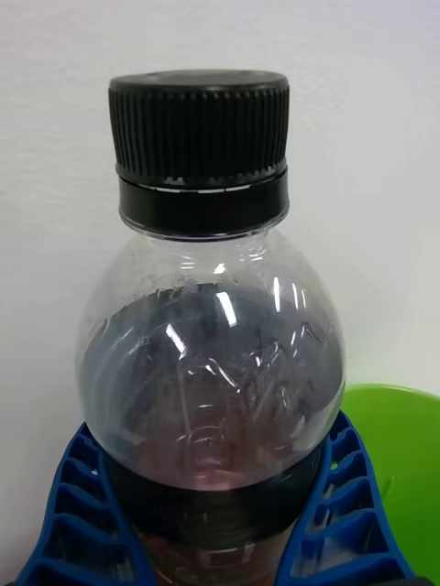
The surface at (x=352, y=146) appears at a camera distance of 19 cm.
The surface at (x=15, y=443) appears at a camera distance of 18 cm.
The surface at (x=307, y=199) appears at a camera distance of 20 cm.
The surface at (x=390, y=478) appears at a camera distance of 31 cm.
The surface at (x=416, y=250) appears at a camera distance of 27 cm.
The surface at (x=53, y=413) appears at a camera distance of 18 cm.
